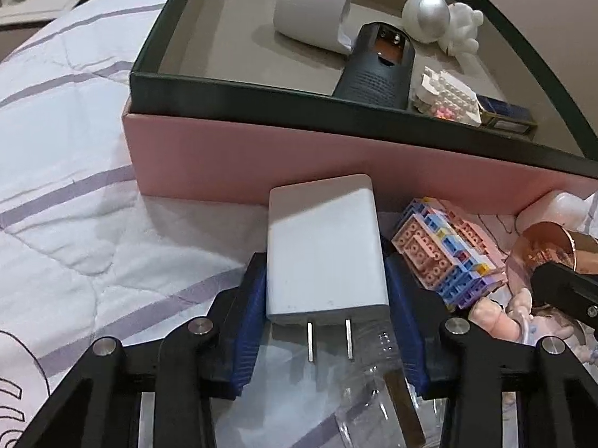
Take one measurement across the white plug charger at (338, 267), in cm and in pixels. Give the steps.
Real span ~ 3.8 cm
Edges: (266, 272), (384, 264)
Span in the image = sqrt((384 - 266)**2 + (272 - 264)**2) = 118 px
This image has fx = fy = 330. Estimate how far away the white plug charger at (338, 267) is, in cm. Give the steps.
Distance from the camera = focal length * real span / span in the image = 330 * 3.8 / 118 = 10.6 cm
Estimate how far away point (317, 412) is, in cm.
9.3
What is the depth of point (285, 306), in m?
0.097
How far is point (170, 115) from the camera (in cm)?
9.0
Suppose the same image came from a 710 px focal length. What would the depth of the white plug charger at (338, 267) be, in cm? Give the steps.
Distance from the camera = focal length * real span / span in the image = 710 * 3.8 / 118 = 22.9 cm
